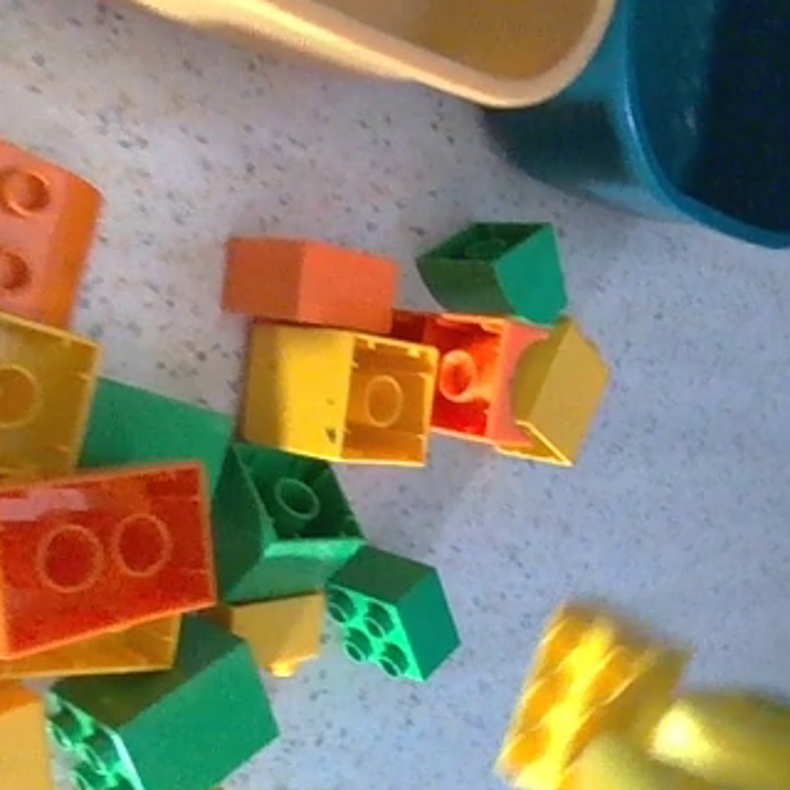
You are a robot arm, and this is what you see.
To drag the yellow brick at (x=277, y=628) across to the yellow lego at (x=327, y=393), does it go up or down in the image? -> up
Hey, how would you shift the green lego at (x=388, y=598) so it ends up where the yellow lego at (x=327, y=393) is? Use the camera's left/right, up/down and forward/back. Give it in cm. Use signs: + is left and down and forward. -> +1.0, -5.4, -4.4
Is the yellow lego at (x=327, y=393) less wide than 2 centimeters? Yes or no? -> No.
